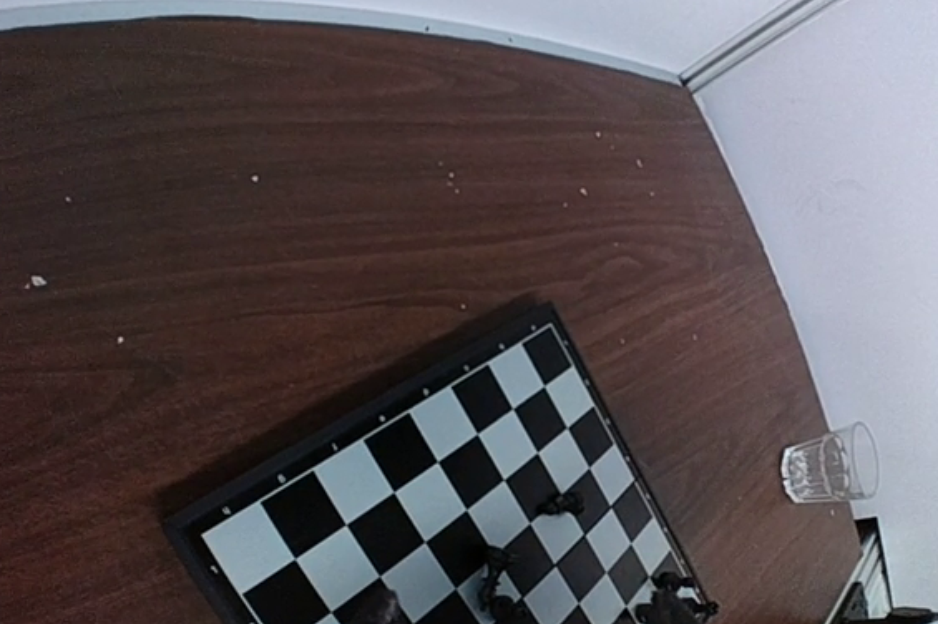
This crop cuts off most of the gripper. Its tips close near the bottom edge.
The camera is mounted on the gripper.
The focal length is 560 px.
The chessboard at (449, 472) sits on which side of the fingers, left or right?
left

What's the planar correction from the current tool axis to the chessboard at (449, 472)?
left 43 mm, then down 107 mm

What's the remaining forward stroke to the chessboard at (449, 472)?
177 mm

